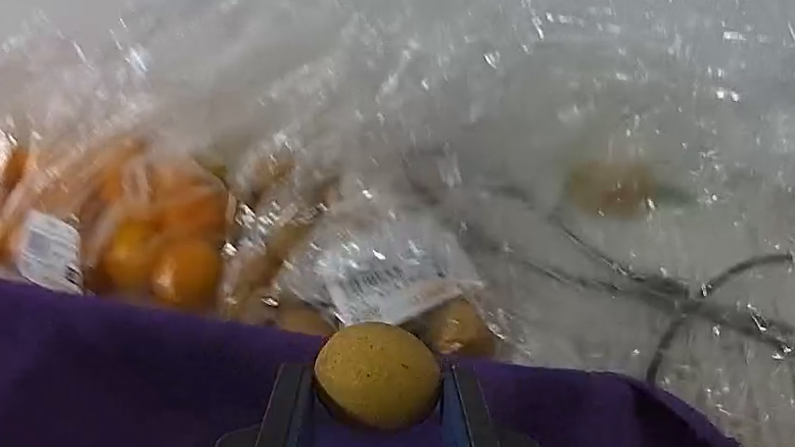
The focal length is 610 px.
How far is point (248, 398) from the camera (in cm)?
21.4
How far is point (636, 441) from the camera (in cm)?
16.9
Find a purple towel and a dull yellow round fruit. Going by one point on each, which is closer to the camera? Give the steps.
Purple towel: at (3, 401), depth: about 23.3 cm
Dull yellow round fruit: at (378, 374), depth: about 11.2 cm
Compare the depths: 11.2 < 23.3
Closer to the camera: dull yellow round fruit
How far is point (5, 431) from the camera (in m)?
0.220
